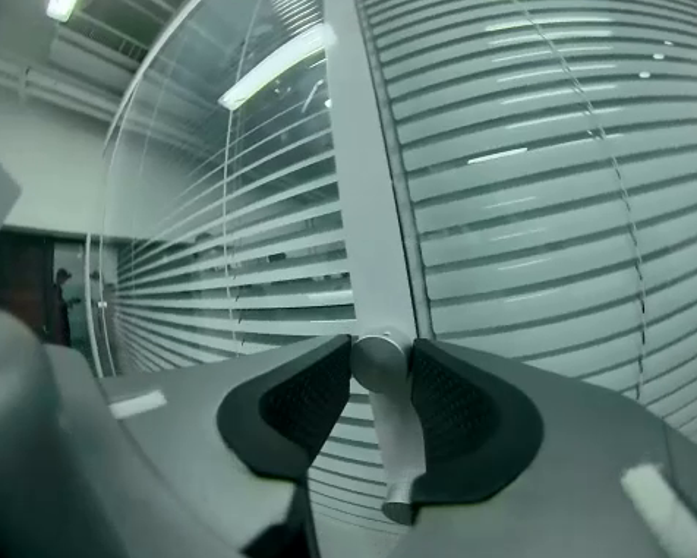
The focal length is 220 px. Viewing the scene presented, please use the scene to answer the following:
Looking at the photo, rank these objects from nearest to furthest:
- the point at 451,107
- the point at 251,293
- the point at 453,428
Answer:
the point at 453,428
the point at 451,107
the point at 251,293

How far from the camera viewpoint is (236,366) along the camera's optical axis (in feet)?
0.259

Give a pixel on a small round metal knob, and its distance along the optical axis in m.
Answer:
(381, 366), 0.122 m

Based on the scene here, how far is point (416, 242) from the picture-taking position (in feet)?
0.435

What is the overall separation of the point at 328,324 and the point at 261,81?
27.5cm

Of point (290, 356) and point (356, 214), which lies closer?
point (290, 356)

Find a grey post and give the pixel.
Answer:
[366, 205]

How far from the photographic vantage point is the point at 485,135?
9.9 cm

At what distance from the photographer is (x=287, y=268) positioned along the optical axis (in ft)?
0.609

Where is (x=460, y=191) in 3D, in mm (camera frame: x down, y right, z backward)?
(-51, 65, -111)

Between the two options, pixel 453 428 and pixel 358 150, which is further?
pixel 358 150

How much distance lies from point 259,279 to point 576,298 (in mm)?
238

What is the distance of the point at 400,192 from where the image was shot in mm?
130

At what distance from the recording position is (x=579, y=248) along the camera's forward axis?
0.267ft

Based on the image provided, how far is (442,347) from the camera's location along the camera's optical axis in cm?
9.9

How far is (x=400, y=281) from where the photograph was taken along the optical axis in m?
0.128

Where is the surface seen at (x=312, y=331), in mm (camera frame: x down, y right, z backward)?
(41, -28, -176)

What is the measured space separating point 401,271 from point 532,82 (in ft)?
0.510

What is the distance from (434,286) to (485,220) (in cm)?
5.1
